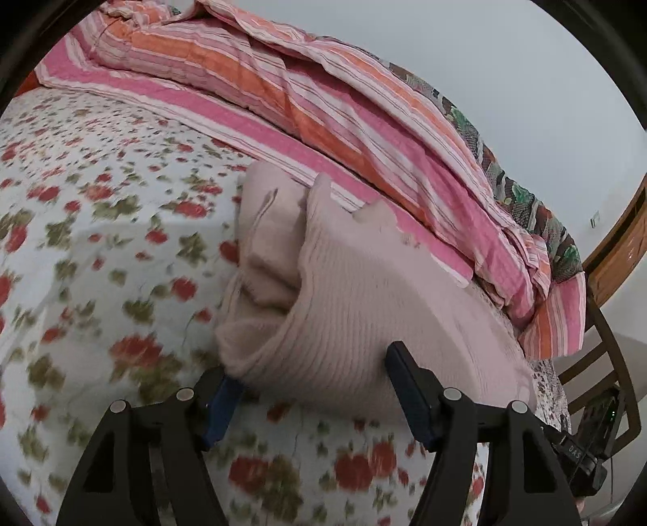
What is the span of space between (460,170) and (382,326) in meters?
0.37

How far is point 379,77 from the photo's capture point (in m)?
0.29

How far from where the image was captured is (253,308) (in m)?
0.12

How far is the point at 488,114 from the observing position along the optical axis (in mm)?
444

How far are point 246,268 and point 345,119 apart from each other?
301 millimetres

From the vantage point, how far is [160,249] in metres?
0.12

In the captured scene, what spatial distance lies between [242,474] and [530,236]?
765 mm

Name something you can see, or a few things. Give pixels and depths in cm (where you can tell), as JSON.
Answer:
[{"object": "pale pink ribbed knit sweater", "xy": [356, 300], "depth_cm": 12.2}, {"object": "wooden chair", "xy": [618, 353]}, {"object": "floral bedsheet", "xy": [101, 251]}]

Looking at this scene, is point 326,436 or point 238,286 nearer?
point 326,436

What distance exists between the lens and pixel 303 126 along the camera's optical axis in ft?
1.05

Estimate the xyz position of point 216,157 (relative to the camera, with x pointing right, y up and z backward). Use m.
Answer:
(-0.110, 0.132, -0.226)

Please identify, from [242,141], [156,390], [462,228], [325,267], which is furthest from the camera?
[462,228]

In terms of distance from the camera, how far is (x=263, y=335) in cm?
10.4

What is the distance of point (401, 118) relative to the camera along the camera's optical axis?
30.2cm

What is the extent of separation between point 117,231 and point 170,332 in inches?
2.84

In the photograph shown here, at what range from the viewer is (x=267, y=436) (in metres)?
0.09

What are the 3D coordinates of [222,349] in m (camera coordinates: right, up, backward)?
(-0.041, -0.028, -0.095)
